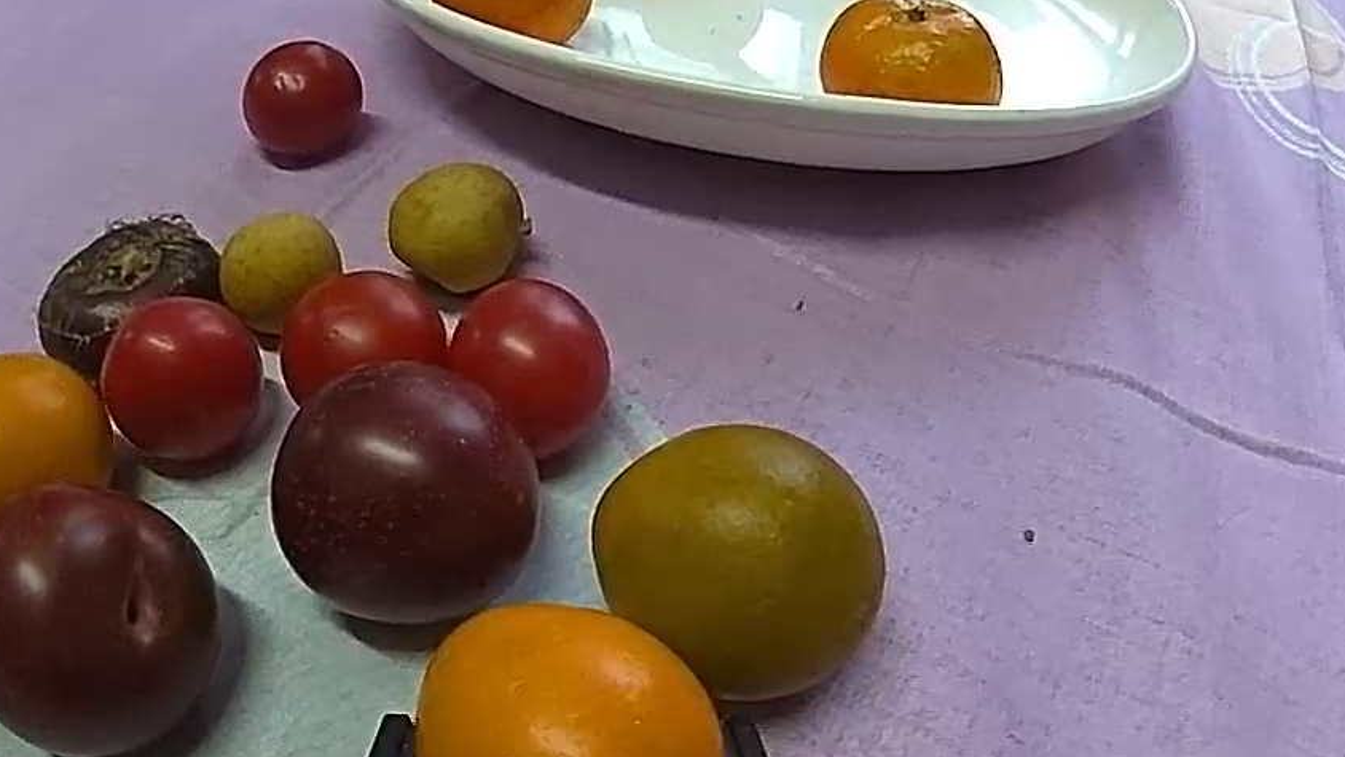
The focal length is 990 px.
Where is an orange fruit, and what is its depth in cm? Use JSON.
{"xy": [569, 751], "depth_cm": 9.8}
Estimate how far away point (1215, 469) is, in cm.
16.4
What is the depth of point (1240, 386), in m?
0.18
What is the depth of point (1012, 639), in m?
0.14
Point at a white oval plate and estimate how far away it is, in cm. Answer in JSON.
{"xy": [703, 53], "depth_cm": 25.0}
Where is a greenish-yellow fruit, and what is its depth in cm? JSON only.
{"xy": [738, 542], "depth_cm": 12.3}
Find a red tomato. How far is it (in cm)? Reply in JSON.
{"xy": [526, 341], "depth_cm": 15.7}
